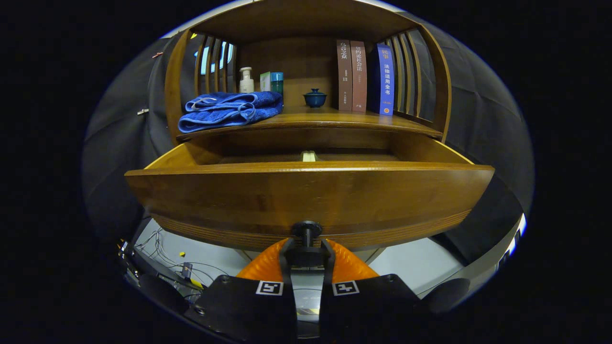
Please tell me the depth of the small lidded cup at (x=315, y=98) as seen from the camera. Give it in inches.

Close to 15.1 inches.

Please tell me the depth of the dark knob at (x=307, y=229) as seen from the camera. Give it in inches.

Close to 4.8 inches.

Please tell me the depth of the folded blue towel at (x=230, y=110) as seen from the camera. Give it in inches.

Close to 8.1 inches.

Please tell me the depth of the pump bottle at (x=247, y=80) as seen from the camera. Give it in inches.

Close to 13.8 inches.

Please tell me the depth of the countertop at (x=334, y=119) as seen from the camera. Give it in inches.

Close to 9.2 inches.

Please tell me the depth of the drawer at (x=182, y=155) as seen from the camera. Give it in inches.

Close to 8.9 inches.

